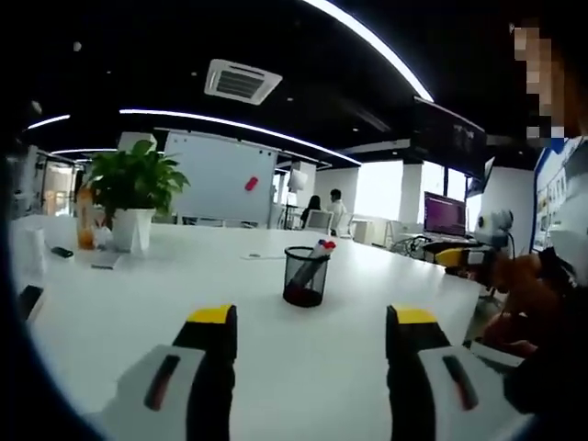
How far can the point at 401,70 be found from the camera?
1417 millimetres

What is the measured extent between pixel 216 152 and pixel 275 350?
1385 millimetres

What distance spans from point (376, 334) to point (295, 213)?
390.2 cm

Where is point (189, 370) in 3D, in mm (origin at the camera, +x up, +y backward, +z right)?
(-53, -45, -42)

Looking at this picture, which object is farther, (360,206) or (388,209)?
(360,206)

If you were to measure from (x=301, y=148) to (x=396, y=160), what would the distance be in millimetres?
2678

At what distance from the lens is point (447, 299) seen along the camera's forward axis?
1.234 feet

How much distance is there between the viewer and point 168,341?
0.556 ft

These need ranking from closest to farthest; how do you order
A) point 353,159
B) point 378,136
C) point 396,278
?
point 396,278, point 378,136, point 353,159

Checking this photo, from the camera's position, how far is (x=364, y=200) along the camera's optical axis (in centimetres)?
512.2

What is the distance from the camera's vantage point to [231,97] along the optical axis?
2352 mm

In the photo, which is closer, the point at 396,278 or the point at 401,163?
the point at 396,278

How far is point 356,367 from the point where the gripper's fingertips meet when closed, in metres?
0.158

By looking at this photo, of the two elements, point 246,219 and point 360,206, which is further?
point 360,206

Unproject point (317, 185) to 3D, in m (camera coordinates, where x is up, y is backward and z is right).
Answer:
(1.210, -5.995, 0.348)

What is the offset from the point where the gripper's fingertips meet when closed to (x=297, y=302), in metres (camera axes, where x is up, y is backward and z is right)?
(-0.098, -0.221, -0.015)

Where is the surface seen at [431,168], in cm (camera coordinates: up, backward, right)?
(138.4, -400.1, 313.0)

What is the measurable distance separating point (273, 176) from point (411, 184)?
13.801 feet

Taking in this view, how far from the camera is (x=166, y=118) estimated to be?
3.002 meters

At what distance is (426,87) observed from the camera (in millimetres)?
1581

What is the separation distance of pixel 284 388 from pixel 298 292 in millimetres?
200

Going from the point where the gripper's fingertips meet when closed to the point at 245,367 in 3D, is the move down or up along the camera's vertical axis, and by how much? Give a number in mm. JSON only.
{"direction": "down", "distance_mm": 115}

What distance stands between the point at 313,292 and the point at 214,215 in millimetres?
1191

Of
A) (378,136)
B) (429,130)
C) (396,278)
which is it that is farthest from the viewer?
(378,136)

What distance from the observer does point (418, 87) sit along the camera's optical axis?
5.280 ft

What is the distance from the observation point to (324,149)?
188.57 inches

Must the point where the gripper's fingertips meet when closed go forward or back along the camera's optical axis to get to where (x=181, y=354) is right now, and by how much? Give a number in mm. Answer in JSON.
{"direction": "back", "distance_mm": 71}
